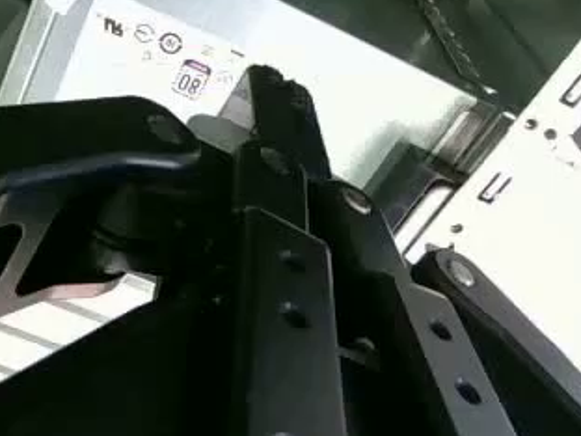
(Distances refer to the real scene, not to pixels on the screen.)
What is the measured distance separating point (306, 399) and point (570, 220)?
1.378 ft

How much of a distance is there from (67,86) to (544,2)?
0.156 meters

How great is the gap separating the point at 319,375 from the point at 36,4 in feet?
0.532

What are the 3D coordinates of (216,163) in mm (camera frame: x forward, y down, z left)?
(121, -9, 12)

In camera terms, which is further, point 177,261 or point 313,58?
point 313,58

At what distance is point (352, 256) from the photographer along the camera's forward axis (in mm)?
112

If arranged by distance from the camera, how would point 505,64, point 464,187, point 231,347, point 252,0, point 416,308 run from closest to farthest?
point 231,347 → point 416,308 → point 252,0 → point 464,187 → point 505,64

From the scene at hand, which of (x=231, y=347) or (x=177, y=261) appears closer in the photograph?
(x=231, y=347)

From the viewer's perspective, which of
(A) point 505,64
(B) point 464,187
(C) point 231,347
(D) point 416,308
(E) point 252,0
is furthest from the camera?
(A) point 505,64

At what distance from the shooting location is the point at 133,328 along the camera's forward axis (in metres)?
0.083

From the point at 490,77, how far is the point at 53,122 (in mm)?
180

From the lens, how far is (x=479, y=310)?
11.5 cm

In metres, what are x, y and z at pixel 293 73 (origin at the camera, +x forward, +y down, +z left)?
(0.218, -0.043, -0.001)

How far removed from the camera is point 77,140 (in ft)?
0.326

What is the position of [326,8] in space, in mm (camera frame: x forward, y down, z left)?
(223, -64, -11)

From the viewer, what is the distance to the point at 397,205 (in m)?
0.235

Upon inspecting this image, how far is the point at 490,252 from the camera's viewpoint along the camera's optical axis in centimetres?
47.1

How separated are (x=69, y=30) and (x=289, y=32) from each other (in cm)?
6.4

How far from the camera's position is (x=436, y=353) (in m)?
0.092

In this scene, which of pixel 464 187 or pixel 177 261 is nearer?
pixel 177 261

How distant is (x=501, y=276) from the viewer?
48.3cm

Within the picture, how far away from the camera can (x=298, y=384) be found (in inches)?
2.98

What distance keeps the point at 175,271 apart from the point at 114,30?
0.116 metres
